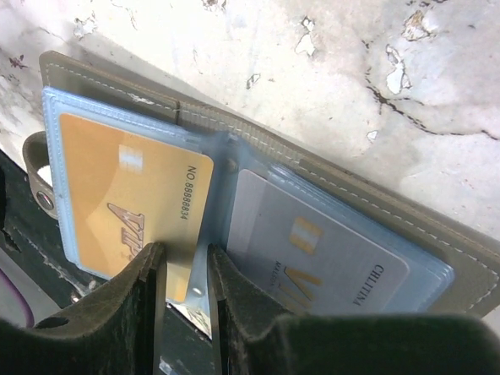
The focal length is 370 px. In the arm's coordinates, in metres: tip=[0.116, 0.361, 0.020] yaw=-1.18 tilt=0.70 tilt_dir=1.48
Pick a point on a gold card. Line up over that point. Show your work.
Gold card: at (138, 179)
Spot straight below the gripper: (186, 251)
Offset right in the image ≈ -0.012 m
Offset up in the image ≈ 0.035 m
Image right, in the arm's axes = (cos(yaw), sin(yaw)) = (cos(-1.18), sin(-1.18)) = (0.381, -0.925)
Image up, in the arm's axes = (-sin(yaw), cos(yaw)) = (0.925, 0.381)
Move = offset right × image right + offset up × image up = -0.012 × (0.381, -0.925) + 0.035 × (0.925, 0.381) = (0.028, 0.024) m
Goal = tip + move = (0.116, 0.361) + (0.028, 0.024) = (0.144, 0.385) m
Distance to move = √(0.028² + 0.024²) = 0.037 m
Lined up before moving (within 0.02 m)? 0.037 ≥ 0.02, so no
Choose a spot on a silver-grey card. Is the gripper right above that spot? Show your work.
Silver-grey card: at (324, 270)
Spot straight below the gripper: (186, 251)
Offset right in the image ≈ 0.055 m
Offset up in the image ≈ 0.020 m, ignoring height (the point only appears below the landing spot because of the viewpoint)
Image right, in the arm's axes = (cos(yaw), sin(yaw)) = (cos(-1.18), sin(-1.18)) = (0.381, -0.925)
Image up, in the arm's axes = (-sin(yaw), cos(yaw)) = (0.925, 0.381)
Move = offset right × image right + offset up × image up = 0.055 × (0.381, -0.925) + 0.020 × (0.925, 0.381) = (0.039, -0.043) m
Goal = tip + move = (0.116, 0.361) + (0.039, -0.043) = (0.155, 0.318) m
Distance to move = √(0.039² + (-0.043)²) = 0.058 m
Lined up (within 0.02 m)? 0.058 ≥ 0.02, so no
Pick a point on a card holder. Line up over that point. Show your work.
Card holder: at (481, 282)
Spot straight below the gripper: (186, 251)
Offset right in the image ≈ 0.091 m
Offset up in the image ≈ 0.030 m, ignoring height (the point only appears below the landing spot because of the viewpoint)
Image right, in the arm's axes = (cos(yaw), sin(yaw)) = (cos(-1.18), sin(-1.18)) = (0.381, -0.925)
Image up, in the arm's axes = (-sin(yaw), cos(yaw)) = (0.925, 0.381)
Move = offset right × image right + offset up × image up = 0.091 × (0.381, -0.925) + 0.030 × (0.925, 0.381) = (0.062, -0.073) m
Goal = tip + move = (0.116, 0.361) + (0.062, -0.073) = (0.178, 0.288) m
Distance to move = √(0.062² + (-0.073)²) = 0.096 m
Lined up before moving (within 0.02 m)? 0.096 ≥ 0.02, so no
